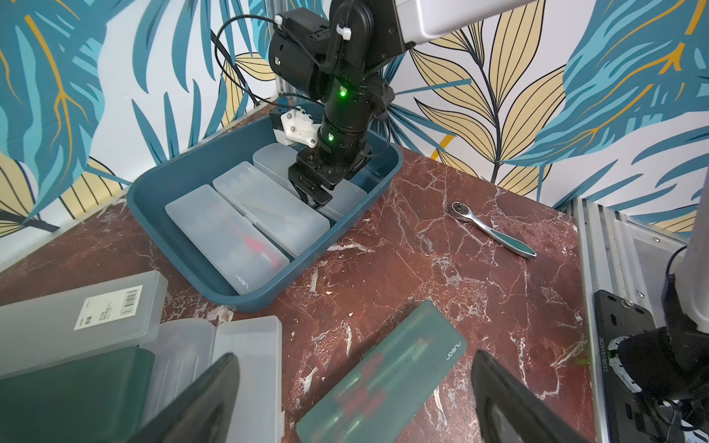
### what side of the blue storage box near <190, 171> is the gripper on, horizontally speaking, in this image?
right

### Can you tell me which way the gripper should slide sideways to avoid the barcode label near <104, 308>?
right

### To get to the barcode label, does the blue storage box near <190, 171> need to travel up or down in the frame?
down

